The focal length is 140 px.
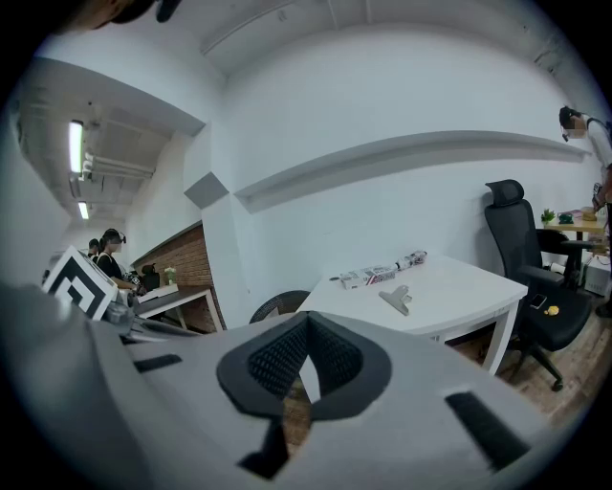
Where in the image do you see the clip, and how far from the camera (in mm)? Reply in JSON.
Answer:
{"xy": [396, 299], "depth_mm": 440}

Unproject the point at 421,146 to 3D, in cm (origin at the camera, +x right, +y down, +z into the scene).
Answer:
(75.5, -62.9, 69.9)

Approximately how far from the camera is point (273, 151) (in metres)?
0.860

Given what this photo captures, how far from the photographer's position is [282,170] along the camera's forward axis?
85.4cm

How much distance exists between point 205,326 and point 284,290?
1533mm

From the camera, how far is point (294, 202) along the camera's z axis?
101.7cm

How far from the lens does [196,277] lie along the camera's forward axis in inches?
60.46

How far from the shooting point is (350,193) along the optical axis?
88.7 cm

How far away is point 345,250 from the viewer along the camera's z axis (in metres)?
0.923

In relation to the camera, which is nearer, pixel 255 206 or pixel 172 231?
pixel 255 206

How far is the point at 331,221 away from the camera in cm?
94.1

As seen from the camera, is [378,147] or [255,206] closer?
[378,147]

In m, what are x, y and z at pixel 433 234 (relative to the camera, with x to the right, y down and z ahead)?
(0.793, -0.044, 0.731)

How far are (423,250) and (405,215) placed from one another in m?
0.244

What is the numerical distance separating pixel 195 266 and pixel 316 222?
63.66 inches

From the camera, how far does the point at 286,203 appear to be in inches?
40.86

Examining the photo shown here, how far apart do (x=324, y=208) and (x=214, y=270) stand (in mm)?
1027

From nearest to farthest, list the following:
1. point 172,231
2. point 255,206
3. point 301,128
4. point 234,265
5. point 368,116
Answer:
point 368,116
point 301,128
point 234,265
point 255,206
point 172,231
